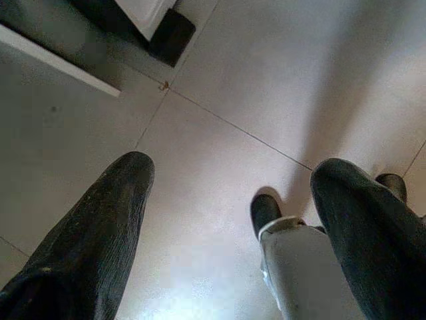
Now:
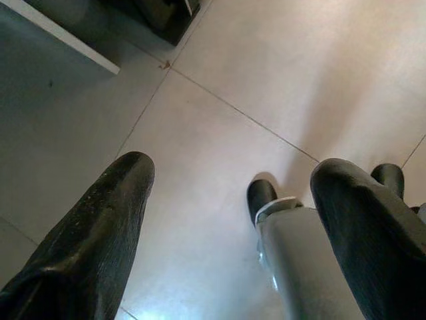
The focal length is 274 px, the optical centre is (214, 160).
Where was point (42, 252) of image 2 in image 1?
on the gripper
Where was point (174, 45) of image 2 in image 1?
[172, 67]
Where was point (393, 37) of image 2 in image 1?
[386, 48]
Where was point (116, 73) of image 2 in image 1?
[117, 95]
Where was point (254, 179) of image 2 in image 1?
[257, 193]
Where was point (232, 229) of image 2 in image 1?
[237, 245]
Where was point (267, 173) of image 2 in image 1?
[270, 187]
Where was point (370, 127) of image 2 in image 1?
[369, 138]
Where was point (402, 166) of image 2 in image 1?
[403, 175]
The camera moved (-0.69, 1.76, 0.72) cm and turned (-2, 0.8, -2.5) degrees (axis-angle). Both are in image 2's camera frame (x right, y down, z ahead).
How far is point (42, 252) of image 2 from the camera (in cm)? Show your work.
In image 1: it moves with the camera, so can't triangulate
Depth by eye ≈ 5.5 cm
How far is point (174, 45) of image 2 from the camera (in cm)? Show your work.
In image 1: (172, 67)
Lens distortion: small
Without the rotation = (172, 67) rotated by (2, -0.8, 2.5) degrees = (172, 54)
Shift in y = 54 − 45 = 9 px, too small to triangulate
Depth by eye ≈ 63.6 cm
